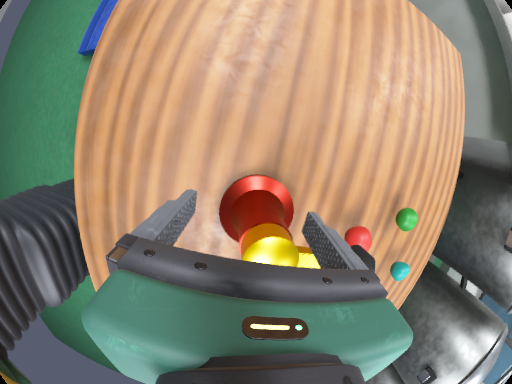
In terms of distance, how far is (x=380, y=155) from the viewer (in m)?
0.309

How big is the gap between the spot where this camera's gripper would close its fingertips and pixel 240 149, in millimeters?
132

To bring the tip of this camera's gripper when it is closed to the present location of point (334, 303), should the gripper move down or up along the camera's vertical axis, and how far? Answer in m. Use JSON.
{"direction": "down", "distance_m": 0.019}

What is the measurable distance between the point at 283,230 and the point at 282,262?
3.5 cm

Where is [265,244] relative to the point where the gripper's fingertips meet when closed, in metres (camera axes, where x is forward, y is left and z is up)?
(-0.022, -0.013, -0.026)

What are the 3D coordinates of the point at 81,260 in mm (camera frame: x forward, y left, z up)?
(384, 544, -214)

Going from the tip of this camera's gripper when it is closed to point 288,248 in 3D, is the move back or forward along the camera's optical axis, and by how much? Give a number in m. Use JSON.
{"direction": "back", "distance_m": 0.019}

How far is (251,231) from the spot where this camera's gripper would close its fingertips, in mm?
20

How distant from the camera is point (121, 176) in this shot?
27.2 cm

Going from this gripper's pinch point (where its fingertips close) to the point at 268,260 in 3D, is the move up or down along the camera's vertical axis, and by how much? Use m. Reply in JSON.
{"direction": "down", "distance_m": 0.041}

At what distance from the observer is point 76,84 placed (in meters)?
0.824

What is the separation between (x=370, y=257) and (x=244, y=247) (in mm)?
148

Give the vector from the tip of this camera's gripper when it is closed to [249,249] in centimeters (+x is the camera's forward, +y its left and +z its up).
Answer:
(-2.0, 0.1, -3.1)

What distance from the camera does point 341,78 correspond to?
26.6 cm

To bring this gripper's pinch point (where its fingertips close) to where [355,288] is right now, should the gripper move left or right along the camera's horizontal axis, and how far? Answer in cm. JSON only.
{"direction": "right", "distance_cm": 4.6}

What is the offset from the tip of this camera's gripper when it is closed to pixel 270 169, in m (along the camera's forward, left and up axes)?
(0.112, -0.027, 0.056)

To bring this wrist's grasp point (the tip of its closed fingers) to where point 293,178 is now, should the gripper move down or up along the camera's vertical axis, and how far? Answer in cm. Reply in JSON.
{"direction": "up", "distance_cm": 4.2}

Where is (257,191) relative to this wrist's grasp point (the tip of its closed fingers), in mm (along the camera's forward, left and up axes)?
(87, -7, 21)

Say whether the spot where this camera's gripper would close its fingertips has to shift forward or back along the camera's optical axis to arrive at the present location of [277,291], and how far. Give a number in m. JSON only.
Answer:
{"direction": "back", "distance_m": 0.126}
